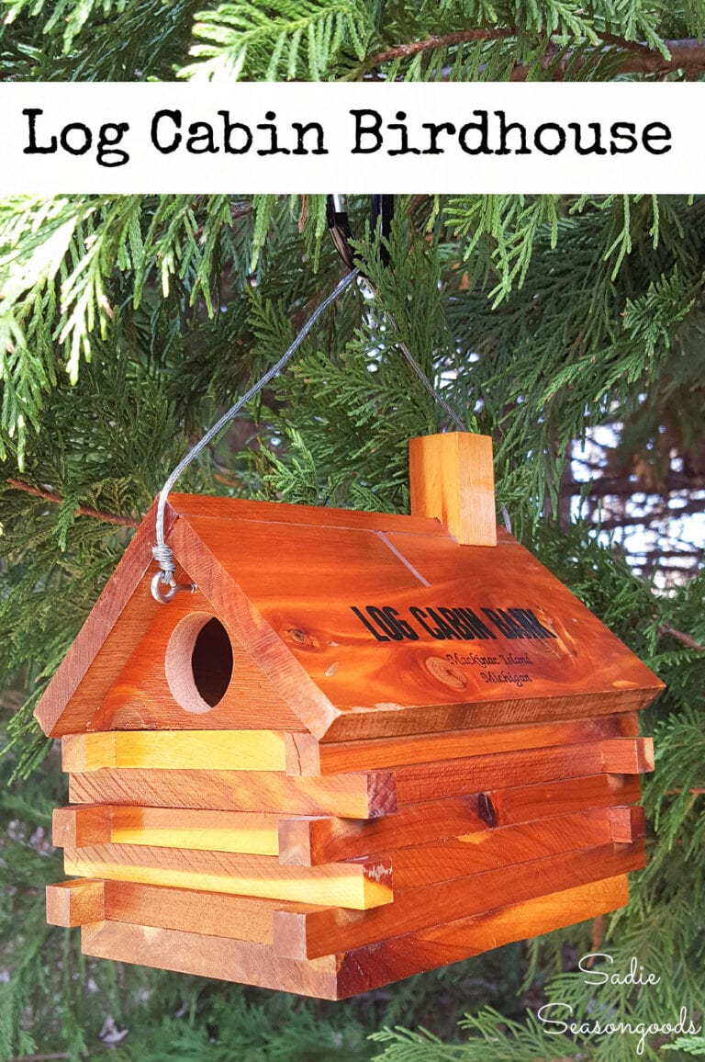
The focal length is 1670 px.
### What is the maximum extent of the round entrance hole?
3.0 centimeters.

